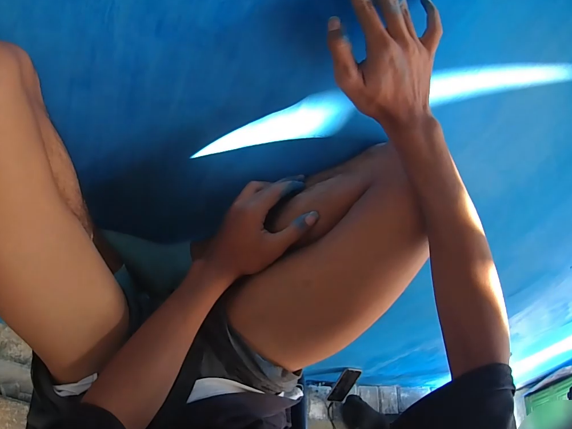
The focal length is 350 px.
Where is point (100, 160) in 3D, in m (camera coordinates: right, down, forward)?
(-0.241, -0.079, 0.417)

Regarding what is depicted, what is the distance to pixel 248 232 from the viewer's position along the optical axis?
0.406 metres

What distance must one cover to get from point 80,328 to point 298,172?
12.76 inches

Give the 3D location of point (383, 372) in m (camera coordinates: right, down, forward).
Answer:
(0.358, 0.528, 1.104)

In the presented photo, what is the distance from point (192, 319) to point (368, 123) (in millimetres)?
311

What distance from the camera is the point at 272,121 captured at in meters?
0.406

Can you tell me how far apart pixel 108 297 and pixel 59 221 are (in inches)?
4.21

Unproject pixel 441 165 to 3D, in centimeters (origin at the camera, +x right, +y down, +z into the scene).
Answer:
(14.7, -5.0, 30.7)

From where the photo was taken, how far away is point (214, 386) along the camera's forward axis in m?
0.370

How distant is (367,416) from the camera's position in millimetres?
1038

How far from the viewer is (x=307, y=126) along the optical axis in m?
0.412

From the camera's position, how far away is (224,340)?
1.337ft

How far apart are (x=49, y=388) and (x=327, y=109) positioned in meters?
0.450

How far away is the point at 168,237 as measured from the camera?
50.6 cm

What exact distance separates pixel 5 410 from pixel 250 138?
35.77 inches

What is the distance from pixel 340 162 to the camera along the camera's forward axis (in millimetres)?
450

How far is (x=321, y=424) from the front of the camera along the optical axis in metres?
1.005
